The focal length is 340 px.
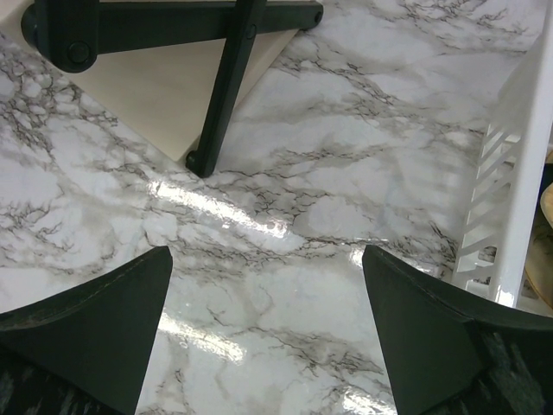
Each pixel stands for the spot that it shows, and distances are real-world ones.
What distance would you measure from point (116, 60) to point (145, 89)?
0.06 m

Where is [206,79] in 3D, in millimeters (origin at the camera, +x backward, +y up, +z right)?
(-376, 144, -80)

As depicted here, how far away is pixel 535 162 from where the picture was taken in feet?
0.60

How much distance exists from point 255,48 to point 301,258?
236 mm

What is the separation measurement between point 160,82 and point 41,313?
0.36 meters

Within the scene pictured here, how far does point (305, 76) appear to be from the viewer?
391 mm

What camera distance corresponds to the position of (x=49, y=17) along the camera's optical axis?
15.4 centimetres

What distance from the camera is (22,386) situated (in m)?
0.06

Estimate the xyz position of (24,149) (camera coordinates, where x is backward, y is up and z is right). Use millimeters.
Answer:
(-423, 76, -320)

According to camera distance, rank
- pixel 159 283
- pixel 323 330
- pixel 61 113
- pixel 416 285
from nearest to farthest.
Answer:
1. pixel 416 285
2. pixel 159 283
3. pixel 323 330
4. pixel 61 113

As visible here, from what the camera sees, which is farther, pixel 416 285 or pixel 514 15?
pixel 514 15

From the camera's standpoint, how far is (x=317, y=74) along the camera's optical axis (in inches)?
15.31

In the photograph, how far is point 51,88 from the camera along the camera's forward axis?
43.4 cm

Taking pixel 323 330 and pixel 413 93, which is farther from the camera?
pixel 413 93

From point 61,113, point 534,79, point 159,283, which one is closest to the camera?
point 159,283

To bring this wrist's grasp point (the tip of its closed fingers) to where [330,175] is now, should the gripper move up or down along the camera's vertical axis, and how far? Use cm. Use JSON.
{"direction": "up", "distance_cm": 5.5}

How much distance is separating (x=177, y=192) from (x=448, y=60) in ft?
1.10

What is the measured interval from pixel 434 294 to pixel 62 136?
46.7cm

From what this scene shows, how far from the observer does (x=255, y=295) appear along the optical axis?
35.1 centimetres

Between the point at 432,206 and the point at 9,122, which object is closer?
the point at 432,206

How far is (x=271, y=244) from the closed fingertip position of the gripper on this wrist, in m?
0.21

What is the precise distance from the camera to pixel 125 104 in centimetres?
38.5

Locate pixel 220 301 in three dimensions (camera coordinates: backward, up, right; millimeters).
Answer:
(-355, -96, -61)

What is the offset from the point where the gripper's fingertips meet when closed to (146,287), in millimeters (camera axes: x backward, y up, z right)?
(27, -9, -42)

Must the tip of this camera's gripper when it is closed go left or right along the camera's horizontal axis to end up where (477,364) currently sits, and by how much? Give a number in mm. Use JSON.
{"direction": "right", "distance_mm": 44}

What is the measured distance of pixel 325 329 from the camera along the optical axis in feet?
1.10

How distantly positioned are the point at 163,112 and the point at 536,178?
0.34m
